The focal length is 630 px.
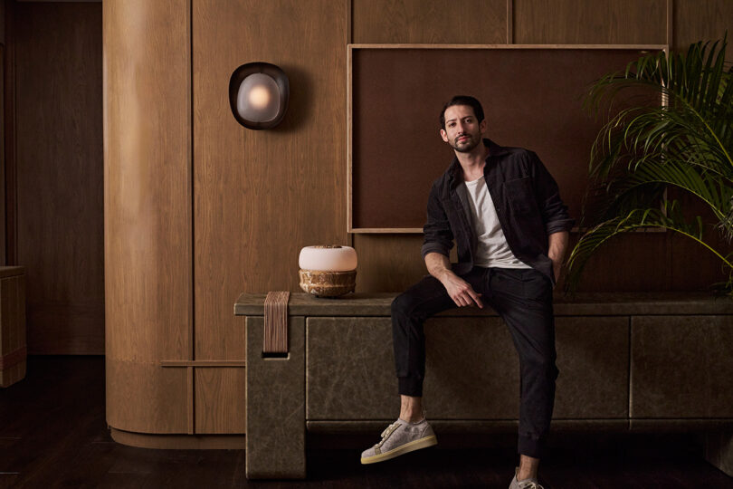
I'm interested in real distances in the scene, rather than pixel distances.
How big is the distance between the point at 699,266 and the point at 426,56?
1.57 m

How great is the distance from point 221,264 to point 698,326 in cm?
199

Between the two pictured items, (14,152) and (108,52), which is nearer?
(108,52)

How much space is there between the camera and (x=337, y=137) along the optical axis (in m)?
2.82

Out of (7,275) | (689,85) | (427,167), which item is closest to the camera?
(689,85)

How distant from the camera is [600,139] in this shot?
2811 millimetres

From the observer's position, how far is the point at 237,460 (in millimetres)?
2668

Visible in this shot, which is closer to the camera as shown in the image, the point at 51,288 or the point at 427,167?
the point at 427,167

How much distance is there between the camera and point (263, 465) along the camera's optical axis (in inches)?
95.0

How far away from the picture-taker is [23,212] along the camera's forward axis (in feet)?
14.8

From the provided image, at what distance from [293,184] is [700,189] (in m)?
1.68

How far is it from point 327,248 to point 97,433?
57.0 inches

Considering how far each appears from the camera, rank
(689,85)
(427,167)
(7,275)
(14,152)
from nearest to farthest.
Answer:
(689,85)
(427,167)
(7,275)
(14,152)

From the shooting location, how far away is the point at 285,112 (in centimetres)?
279

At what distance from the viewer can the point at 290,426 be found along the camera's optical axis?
95.2 inches

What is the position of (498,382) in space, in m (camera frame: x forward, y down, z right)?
(2.44, 0.54, 0.51)

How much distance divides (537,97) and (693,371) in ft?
4.30

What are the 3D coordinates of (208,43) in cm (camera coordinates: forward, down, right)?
(279, -90, -70)

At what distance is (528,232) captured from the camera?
2371 mm

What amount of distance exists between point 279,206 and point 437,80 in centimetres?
91

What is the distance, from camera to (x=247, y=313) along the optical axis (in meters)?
2.40

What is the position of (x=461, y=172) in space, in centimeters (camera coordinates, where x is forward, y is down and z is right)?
(253, -29, 38)

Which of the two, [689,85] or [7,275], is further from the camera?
[7,275]
